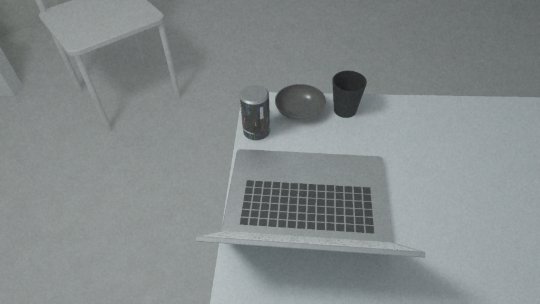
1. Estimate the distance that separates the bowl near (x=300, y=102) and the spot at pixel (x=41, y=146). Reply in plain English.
It's about 144.3 centimeters.
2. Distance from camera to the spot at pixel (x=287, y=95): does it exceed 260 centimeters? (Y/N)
N
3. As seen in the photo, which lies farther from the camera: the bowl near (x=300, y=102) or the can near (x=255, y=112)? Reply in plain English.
The bowl is further away.
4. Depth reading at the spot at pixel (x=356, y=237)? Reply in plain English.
The spot at pixel (x=356, y=237) sits about 80.0 centimeters away.
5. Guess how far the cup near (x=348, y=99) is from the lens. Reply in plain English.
It's 98.4 centimeters away.
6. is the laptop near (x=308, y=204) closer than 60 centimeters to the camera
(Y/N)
N
